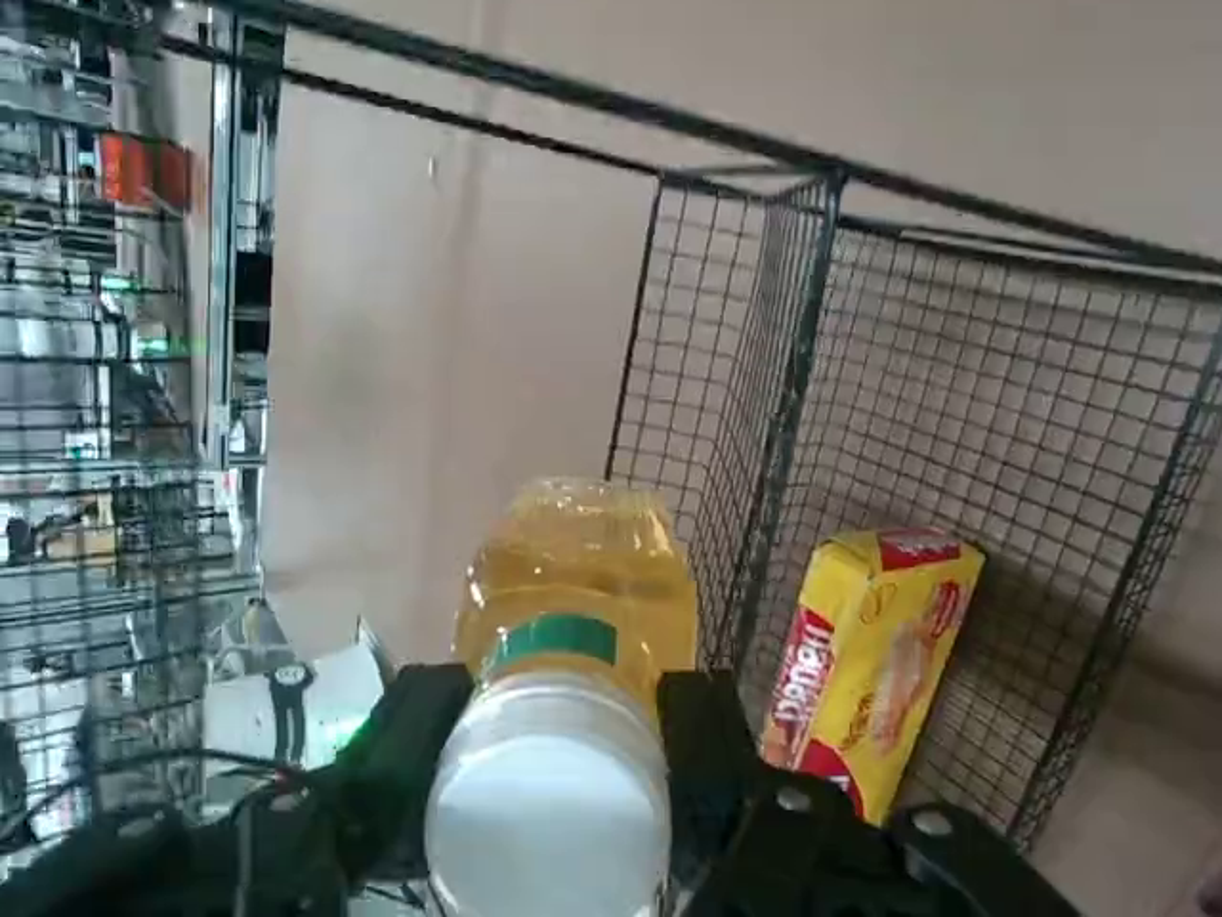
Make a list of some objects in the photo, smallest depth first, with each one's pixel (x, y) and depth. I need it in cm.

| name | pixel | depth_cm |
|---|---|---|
| black wire basket | [636, 107] | 14.4 |
| yellow snack package | [879, 616] | 33.1 |

